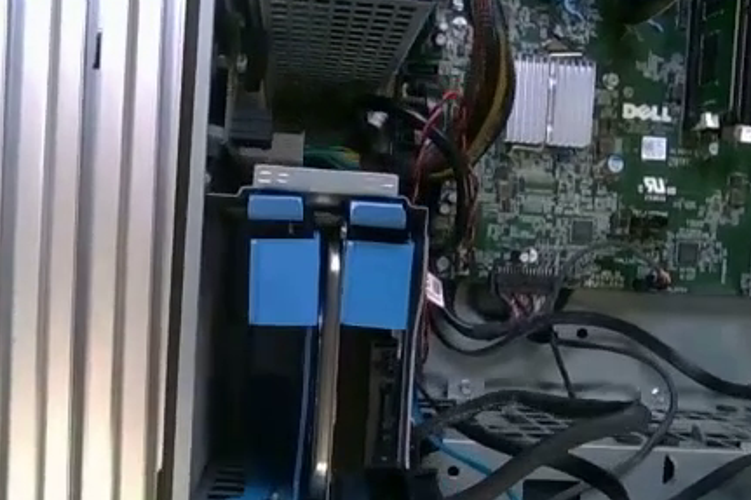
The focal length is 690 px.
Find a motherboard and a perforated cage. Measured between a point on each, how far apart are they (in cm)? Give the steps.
Motherboard: at (727, 70), depth ≈ 32.9 cm
Perforated cage: at (333, 40), depth ≈ 24.2 cm
Gap across the image ≈ 19.1 cm
Depth gap = 32.9 - 24.2 = 8.7 cm
Straight-line distance = sqrt(gap across the image^2 + depth gap^2) = sqrt(19.1^2 + 8.7^2) = 21.0 cm
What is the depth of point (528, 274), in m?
0.35
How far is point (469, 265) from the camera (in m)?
0.35
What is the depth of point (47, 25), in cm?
35.4
